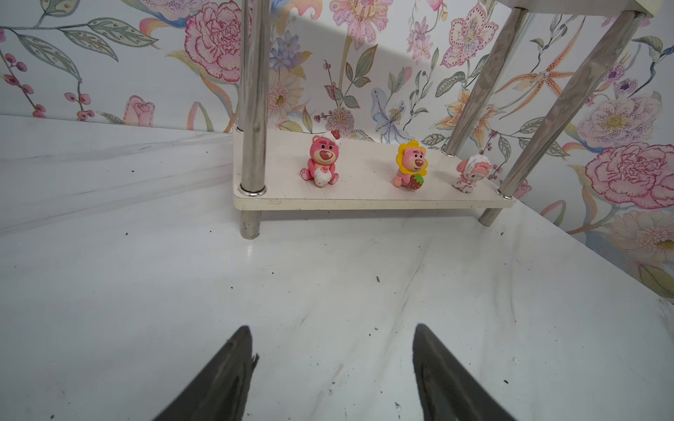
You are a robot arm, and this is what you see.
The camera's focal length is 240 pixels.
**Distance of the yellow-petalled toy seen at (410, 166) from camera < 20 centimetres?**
No.

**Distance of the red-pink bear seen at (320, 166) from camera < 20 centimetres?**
No.

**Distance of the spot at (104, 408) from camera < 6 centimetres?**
No.

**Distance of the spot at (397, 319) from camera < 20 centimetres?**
No.

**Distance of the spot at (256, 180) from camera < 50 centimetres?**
Yes.

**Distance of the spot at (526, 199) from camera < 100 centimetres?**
Yes.

